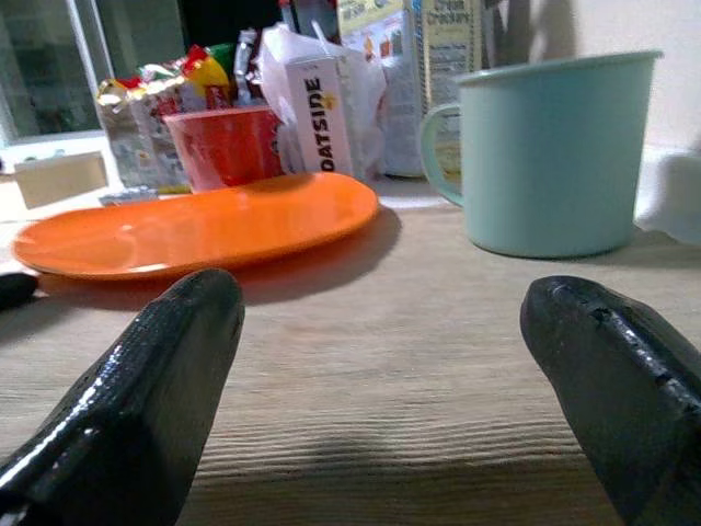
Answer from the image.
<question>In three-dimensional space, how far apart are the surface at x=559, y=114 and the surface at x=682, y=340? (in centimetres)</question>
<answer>About 13 cm, straight-line.</answer>
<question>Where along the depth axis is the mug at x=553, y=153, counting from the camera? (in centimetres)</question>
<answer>The mug at x=553, y=153 sits about 18 cm away.</answer>
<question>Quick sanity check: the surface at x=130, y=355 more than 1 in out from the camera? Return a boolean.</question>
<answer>True</answer>
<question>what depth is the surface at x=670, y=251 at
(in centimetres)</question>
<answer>Roughly 19 cm from the viewpoint.</answer>
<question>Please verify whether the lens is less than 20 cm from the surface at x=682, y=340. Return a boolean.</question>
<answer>True</answer>
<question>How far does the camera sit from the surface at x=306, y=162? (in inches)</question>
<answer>That's 16 in.</answer>
